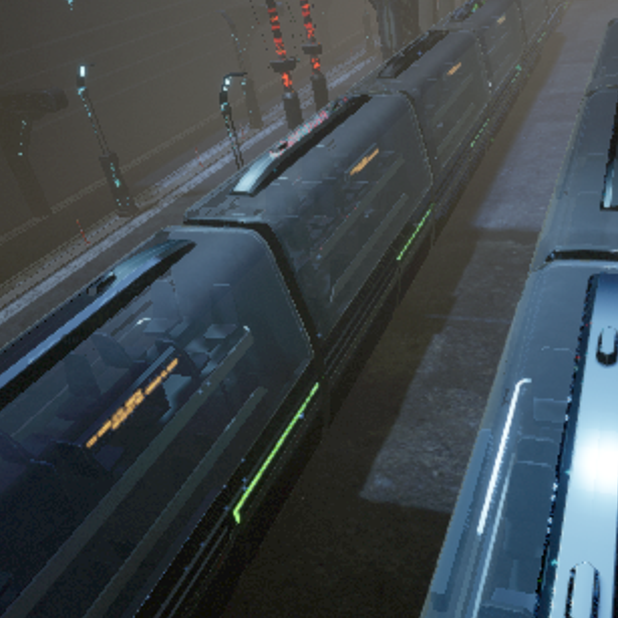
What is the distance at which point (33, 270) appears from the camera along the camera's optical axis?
23.9 m

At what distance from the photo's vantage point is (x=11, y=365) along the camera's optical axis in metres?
8.03

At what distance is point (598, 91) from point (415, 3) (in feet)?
60.0

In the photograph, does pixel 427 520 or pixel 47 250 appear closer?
pixel 427 520

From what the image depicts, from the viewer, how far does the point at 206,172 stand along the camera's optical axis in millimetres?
30001

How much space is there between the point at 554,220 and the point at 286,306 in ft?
46.4

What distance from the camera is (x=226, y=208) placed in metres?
25.7

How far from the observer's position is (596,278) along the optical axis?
7.20 metres

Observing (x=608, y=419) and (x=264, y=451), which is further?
(x=264, y=451)

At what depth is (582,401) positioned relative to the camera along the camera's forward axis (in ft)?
17.5

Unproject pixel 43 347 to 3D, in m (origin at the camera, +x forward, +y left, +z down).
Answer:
(8.33, 3.15, 0.48)

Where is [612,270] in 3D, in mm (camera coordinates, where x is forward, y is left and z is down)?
(7867, -3942, -491)

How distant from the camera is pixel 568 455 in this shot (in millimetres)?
4892

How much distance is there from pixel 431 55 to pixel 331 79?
19319mm

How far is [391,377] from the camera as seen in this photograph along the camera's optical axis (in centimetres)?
1641

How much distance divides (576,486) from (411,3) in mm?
30012

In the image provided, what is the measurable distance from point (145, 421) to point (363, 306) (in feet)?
21.2

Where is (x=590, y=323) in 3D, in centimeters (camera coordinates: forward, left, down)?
(627, -291, 15)

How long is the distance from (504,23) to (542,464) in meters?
28.3

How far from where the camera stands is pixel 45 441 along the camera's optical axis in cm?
930

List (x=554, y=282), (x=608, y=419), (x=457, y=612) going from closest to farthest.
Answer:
(x=608, y=419), (x=457, y=612), (x=554, y=282)

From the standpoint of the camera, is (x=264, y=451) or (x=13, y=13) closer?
(x=264, y=451)

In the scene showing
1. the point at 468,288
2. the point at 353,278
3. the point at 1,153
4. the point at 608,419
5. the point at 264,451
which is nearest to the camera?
the point at 608,419
